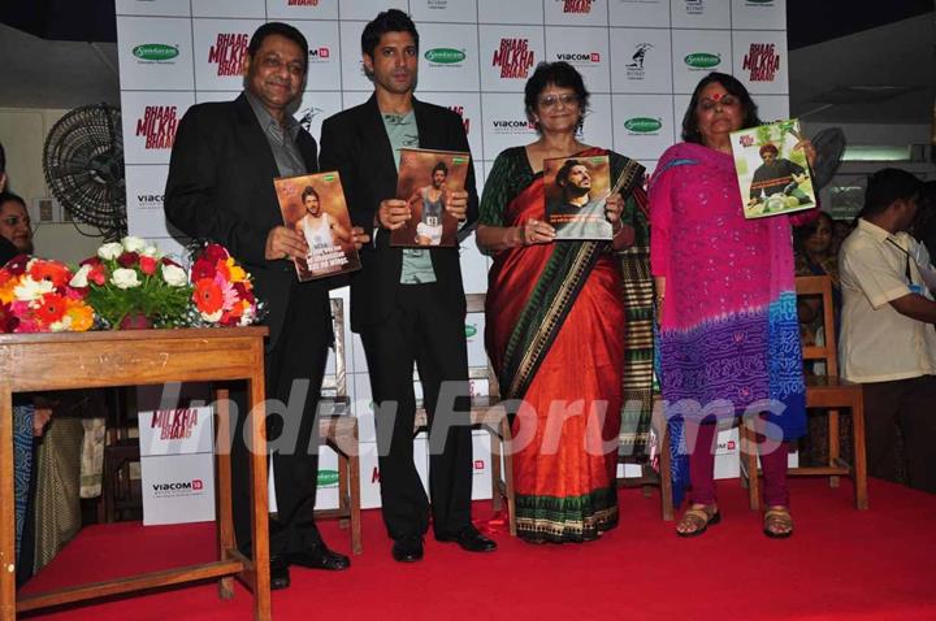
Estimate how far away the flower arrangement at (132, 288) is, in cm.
214.8
